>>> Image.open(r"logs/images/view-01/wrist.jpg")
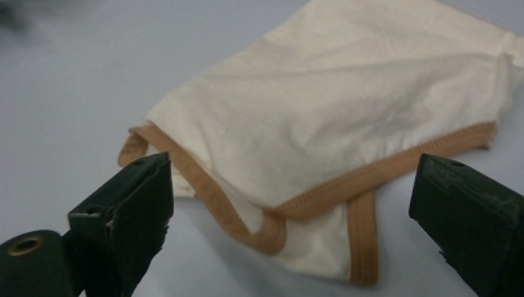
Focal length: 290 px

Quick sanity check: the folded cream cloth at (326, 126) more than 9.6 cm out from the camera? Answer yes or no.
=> yes
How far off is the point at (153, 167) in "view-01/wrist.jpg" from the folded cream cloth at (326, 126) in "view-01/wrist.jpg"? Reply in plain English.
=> About 11.8 cm apart.
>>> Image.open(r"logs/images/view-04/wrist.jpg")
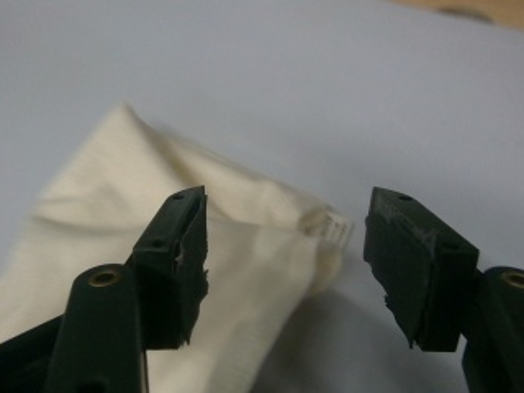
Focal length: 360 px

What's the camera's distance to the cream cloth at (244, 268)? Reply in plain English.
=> Close to 14.3 cm.
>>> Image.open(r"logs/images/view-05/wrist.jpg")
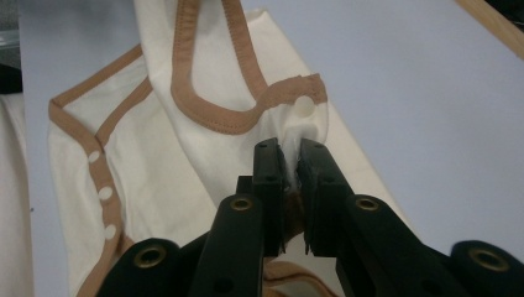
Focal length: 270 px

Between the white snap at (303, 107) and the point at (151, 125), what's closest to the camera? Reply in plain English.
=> The white snap at (303, 107) is nearer.
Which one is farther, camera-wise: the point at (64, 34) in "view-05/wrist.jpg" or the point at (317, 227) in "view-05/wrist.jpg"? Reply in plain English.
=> Farther: the point at (64, 34) in "view-05/wrist.jpg"
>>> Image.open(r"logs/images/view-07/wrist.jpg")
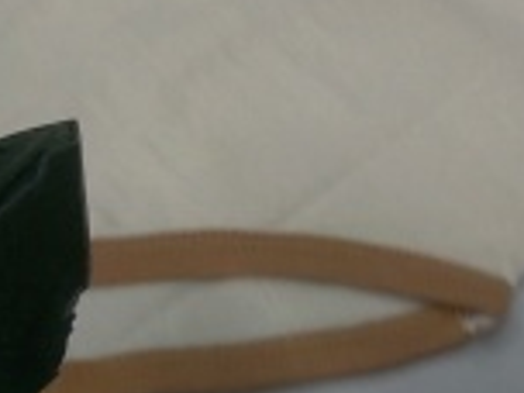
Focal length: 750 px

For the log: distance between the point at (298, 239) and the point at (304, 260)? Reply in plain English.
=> Around 0.6 cm, point to point.
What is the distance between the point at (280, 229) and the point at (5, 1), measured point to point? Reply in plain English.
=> That's roughly 12.4 cm.
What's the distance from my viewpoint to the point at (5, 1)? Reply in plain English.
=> The depth is 23.8 cm.
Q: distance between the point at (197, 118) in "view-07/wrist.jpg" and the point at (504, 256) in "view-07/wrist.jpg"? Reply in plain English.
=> About 8.7 cm apart.
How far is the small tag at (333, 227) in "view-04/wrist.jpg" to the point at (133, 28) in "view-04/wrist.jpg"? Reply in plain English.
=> I'd say 20.5 cm.
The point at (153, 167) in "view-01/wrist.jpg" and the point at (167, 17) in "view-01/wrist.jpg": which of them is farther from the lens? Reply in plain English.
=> That would be the point at (167, 17) in "view-01/wrist.jpg".
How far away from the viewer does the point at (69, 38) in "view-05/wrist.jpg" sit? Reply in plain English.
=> 24.1 cm, roughly.
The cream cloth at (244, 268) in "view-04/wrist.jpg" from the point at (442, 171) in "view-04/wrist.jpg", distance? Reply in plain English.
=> Around 9.6 cm, point to point.
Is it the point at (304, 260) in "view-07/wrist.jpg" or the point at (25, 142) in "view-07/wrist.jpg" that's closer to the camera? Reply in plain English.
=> It's the point at (25, 142) in "view-07/wrist.jpg".
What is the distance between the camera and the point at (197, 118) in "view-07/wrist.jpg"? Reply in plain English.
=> The point at (197, 118) in "view-07/wrist.jpg" sits about 20.4 cm away.
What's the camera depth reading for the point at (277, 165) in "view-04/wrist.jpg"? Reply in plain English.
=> It's roughly 17.2 cm from the lens.
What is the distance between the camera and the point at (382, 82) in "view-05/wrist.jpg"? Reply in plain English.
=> Looks like 26.6 cm.
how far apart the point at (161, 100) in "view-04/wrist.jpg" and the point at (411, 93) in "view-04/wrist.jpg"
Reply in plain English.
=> Best guess: 13.7 cm.
